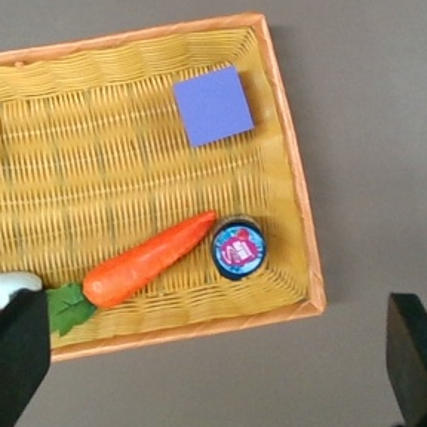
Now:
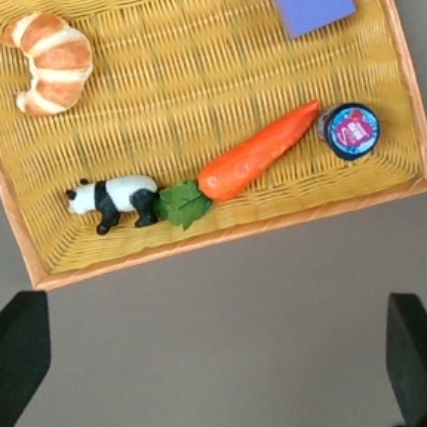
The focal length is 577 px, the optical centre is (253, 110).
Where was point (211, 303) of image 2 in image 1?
[87, 413]
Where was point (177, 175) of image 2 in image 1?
[66, 274]
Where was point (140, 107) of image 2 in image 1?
[35, 201]
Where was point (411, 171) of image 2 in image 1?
[299, 292]
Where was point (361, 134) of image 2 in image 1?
[245, 254]
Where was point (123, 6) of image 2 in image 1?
[30, 98]
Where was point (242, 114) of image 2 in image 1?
[139, 217]
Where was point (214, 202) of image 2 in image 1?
[98, 307]
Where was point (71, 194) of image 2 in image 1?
out of view
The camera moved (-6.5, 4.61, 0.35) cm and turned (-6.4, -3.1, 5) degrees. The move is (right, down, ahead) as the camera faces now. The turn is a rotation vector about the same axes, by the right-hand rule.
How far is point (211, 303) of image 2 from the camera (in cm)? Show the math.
Match in image 1: (87, 413)
Lens distortion: small
With the camera's turn undone = (87, 413) rotated by (6.4, 3.1, -5) degrees = (150, 343)
Shift in x = 150 - 211 = -61 px
Pixels from centre = 150 - 253 = -103 px
Depth = (focal length * move right - pixels from centre * move ahead) / shift = (577 * (-6.5) - (-103) * 0.35) / (-61) = (-3750.5 - (-36.05)) / (-61) = -3714.45 / (-61) = 60.9 cm
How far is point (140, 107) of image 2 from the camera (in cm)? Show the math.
Match in image 1: (35, 201)
Lens distortion: small
With the camera's turn undone = (35, 201) rotated by (6.4, 3.1, -5) degrees = (78, 152)
Shift in x = 78 - 140 = -62 px
Pixels from centre = 78 - 253 = -175 px
Depth = (focal length * move right - pixels from centre * move ahead) / shift = (577 * (-6.5) - (-175) * 0.35) / (-62) = (-3750.5 - (-61.25)) / (-62) = -3689.25 / (-62) = 59.5 cm
